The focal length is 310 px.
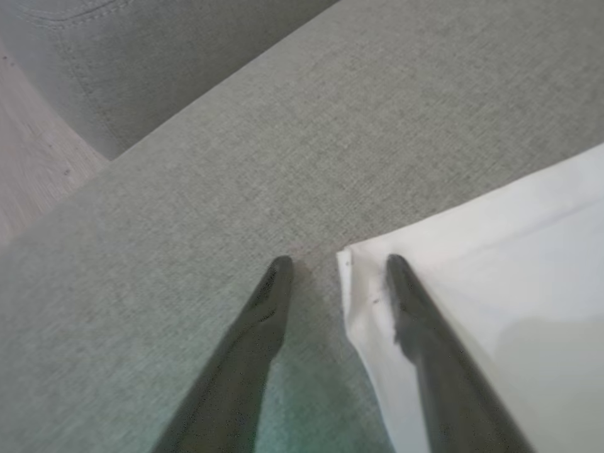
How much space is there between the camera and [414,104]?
0.379 ft

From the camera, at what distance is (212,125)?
5.29 inches

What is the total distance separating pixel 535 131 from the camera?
0.10 metres

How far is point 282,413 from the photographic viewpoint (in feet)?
0.29

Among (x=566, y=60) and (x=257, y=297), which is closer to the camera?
(x=257, y=297)

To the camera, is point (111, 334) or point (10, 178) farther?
point (10, 178)

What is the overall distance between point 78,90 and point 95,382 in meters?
0.23

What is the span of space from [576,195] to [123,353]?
0.16 m

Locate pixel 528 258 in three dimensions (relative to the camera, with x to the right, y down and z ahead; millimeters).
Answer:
(75, 10, 93)

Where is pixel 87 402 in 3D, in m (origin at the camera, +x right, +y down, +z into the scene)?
(-0.067, 0.055, 0.098)

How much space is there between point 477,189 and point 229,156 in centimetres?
9.3

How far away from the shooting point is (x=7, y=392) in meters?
0.10

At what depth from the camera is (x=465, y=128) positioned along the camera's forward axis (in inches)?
4.24

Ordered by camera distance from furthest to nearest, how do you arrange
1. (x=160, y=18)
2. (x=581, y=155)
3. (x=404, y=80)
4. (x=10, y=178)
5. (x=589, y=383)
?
(x=10, y=178) > (x=160, y=18) > (x=404, y=80) > (x=581, y=155) > (x=589, y=383)

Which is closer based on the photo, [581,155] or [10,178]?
[581,155]

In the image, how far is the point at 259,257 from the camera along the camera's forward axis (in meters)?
0.10

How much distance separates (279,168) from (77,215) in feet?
0.28

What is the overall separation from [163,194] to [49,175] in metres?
0.61

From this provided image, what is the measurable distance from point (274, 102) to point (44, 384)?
13.0 centimetres

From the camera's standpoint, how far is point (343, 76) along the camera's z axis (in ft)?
0.42

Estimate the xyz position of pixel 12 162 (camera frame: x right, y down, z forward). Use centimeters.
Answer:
(-52.9, -11.8, 60.4)

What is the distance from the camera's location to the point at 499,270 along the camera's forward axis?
3.66 inches

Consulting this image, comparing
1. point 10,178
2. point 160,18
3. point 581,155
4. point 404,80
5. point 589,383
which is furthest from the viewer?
point 10,178
